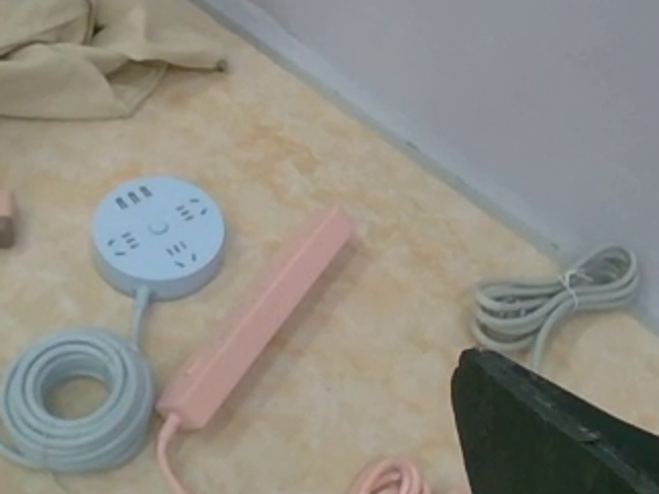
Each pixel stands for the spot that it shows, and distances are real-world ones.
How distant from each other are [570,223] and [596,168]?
0.224 ft

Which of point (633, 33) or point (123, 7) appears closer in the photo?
point (633, 33)

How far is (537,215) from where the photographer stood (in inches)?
32.68

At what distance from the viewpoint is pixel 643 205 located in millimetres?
761

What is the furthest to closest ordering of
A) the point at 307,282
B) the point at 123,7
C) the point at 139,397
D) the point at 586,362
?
the point at 123,7 → the point at 586,362 → the point at 307,282 → the point at 139,397

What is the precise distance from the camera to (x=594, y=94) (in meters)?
0.734

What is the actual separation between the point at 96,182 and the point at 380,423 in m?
0.321

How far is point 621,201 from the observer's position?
771mm

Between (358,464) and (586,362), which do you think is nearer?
(358,464)

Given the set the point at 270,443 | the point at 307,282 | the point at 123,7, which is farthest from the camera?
the point at 123,7

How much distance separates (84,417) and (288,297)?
178mm

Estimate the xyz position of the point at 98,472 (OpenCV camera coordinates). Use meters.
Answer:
(-0.163, 0.159, 0.608)

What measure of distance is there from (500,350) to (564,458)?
634mm

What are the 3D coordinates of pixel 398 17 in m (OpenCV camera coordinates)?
(0.061, -0.211, 0.822)

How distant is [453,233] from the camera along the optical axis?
0.804 m

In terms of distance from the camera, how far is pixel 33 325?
0.668 m

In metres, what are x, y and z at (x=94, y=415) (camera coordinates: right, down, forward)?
(-0.160, 0.114, 0.586)

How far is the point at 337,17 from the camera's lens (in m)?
0.870

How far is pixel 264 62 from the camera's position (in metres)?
0.901

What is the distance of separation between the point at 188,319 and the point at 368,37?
338 mm

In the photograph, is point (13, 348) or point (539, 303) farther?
point (539, 303)

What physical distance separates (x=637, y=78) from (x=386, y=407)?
0.315 metres

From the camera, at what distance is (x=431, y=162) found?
2.808ft
